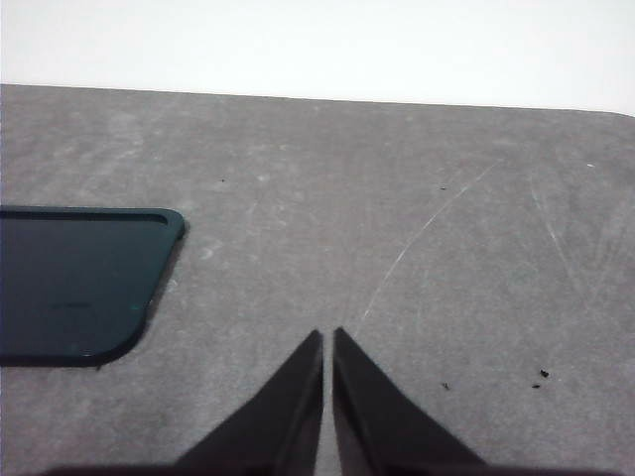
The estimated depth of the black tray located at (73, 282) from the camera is 0.305 m.
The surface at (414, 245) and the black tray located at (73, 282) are 0.253 m apart.
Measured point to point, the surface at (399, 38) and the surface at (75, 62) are 0.463 m apart.
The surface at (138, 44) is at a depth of 0.632 m.
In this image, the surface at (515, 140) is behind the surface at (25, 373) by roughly 0.340 m.
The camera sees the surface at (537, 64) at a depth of 0.653 m.
